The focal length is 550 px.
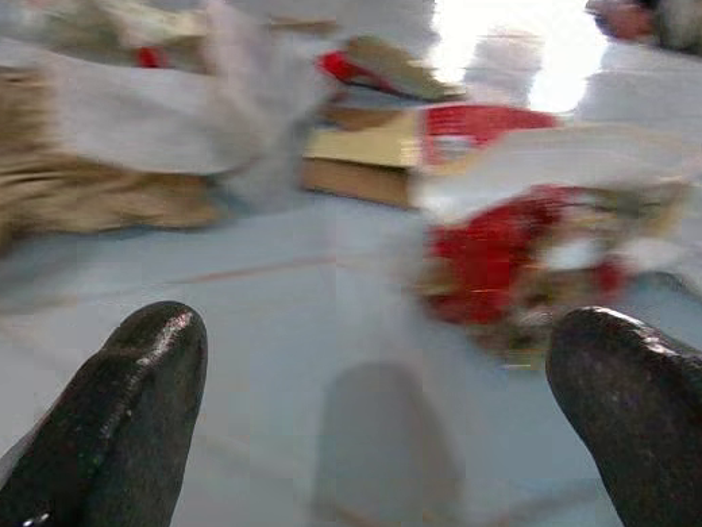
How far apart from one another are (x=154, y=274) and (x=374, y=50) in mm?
230

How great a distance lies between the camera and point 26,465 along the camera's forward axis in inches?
2.40

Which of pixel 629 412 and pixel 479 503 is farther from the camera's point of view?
pixel 479 503

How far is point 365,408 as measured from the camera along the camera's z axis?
15.2 centimetres

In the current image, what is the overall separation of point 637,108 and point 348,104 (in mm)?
262

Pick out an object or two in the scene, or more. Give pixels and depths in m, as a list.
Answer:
- red wrapper (513, 262): 0.158 m

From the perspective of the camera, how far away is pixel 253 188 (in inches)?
9.08

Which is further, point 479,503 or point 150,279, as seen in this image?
point 150,279

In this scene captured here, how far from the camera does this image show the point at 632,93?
0.492 metres

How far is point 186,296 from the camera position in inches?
6.99

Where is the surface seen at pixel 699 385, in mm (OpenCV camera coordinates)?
(45, 16, 71)

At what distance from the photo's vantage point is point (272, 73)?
0.273 meters

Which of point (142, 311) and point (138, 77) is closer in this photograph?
point (142, 311)

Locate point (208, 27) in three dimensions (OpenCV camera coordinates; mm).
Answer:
(-67, -110, 258)

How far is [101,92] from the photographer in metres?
0.216

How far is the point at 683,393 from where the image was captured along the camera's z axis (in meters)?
0.071

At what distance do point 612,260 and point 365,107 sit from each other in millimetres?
204
